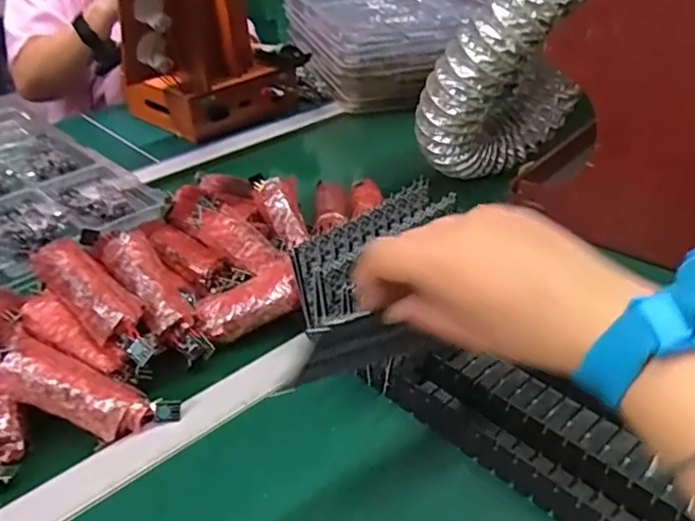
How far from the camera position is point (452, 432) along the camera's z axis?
0.460 metres

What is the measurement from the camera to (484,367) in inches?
20.14

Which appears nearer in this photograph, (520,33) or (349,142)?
(520,33)

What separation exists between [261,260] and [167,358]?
0.125 meters

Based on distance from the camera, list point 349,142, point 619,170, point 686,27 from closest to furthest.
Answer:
1. point 686,27
2. point 619,170
3. point 349,142

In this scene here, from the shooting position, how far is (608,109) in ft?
1.941

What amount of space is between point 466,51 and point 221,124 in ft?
1.610

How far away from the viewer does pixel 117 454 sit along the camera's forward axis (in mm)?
449

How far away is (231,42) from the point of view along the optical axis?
100.9cm

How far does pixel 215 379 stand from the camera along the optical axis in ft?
1.711

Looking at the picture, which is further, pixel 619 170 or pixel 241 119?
pixel 241 119

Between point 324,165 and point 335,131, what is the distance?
2.49 inches

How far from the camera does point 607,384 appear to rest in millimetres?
232

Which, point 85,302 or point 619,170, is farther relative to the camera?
point 619,170

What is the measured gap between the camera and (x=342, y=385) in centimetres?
49.7

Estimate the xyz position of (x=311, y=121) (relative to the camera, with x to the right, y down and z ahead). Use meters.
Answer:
(-0.062, -0.241, 1.057)

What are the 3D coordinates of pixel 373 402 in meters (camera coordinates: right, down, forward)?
(0.021, 0.113, 0.484)

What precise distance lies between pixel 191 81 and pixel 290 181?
0.425m

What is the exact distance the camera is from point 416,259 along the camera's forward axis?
0.259 metres

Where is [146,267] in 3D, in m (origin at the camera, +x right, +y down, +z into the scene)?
(-0.175, 0.006, 0.530)

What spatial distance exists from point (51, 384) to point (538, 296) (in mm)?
362

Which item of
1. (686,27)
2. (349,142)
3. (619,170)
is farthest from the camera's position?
(349,142)

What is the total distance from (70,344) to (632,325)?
0.430 m
